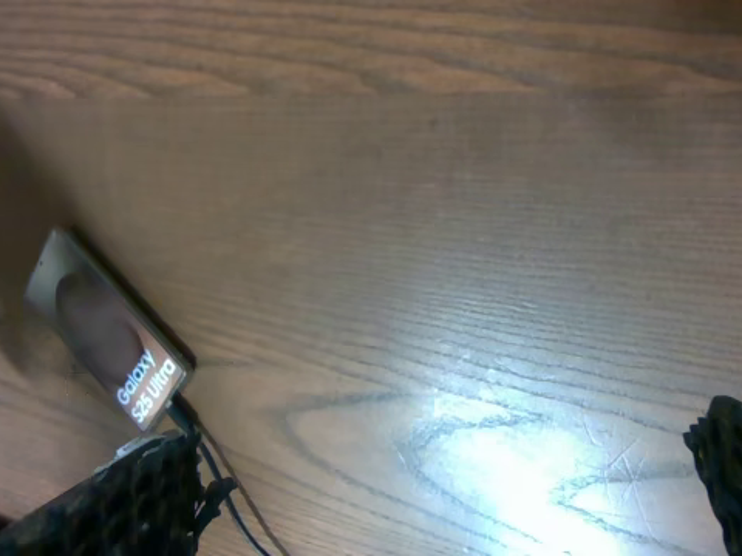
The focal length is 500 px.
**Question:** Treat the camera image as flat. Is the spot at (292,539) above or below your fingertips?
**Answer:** below

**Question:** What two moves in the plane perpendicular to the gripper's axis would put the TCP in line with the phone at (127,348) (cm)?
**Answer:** 23.0 cm left, 13.5 cm down

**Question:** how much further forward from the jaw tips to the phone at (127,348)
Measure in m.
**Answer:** 0.247 m

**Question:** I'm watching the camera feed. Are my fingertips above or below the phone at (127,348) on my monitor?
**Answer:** below

